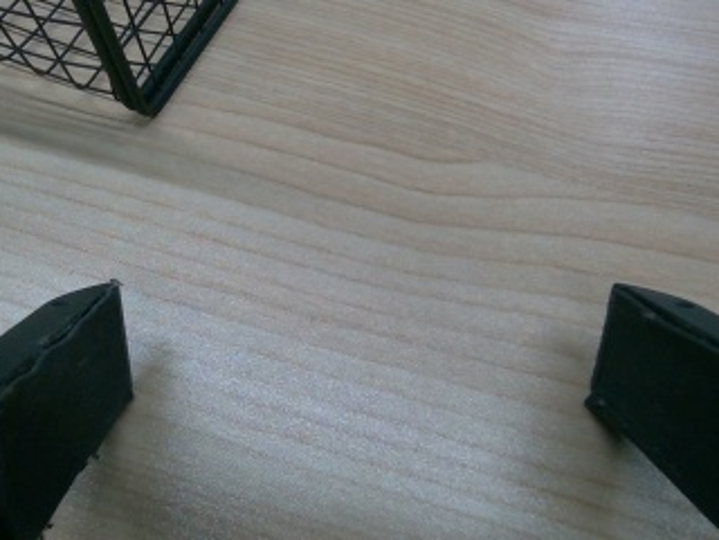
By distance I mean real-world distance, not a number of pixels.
1. How far is the point at (189, 311) away from the point at (423, 349)?
Approx. 0.050 metres.
2. Now determine: the point at (189, 311) or the point at (419, 165), which is farther from the camera?
The point at (419, 165).
3. Quick one: the point at (410, 379) nearer the lens than the point at (675, 43)?
Yes.
